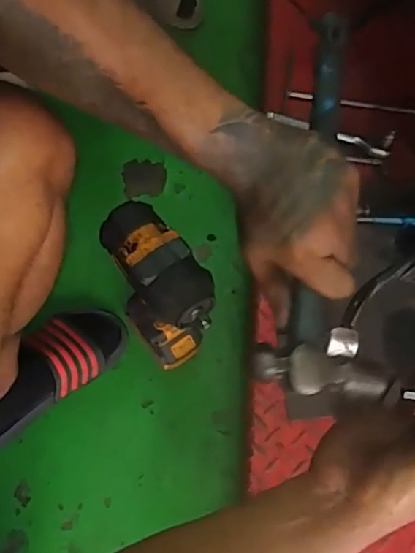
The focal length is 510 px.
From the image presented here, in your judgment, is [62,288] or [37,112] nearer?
[37,112]

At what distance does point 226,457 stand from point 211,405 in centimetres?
7.8

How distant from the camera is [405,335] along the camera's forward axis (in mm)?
666

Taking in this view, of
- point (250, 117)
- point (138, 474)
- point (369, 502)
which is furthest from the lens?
point (138, 474)

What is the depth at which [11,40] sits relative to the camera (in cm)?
32.7

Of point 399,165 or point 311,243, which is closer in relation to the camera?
point 311,243

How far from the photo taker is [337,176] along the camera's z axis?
0.356 meters

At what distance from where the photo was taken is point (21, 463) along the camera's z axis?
726 millimetres

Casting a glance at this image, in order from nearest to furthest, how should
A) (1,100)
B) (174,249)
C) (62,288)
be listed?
(1,100)
(174,249)
(62,288)

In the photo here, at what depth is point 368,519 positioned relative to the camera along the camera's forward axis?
323mm

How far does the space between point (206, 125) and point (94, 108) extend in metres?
0.080

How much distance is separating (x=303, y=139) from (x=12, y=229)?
0.251 metres

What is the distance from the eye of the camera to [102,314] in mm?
799

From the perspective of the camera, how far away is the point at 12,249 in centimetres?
44.5

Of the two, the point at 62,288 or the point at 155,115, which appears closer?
the point at 155,115

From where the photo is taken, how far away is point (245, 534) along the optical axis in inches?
13.43

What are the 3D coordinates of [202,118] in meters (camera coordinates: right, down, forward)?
(-0.004, -0.108, 0.357)

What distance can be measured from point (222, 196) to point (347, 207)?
55.3cm

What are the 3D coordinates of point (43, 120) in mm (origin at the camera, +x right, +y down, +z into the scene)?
(-136, -129, 426)

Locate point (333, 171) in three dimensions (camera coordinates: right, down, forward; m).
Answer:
(0.086, -0.072, 0.358)

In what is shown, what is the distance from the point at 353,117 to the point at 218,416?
1.648 feet

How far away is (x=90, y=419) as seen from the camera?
760mm

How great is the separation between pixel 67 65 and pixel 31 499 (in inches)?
23.67
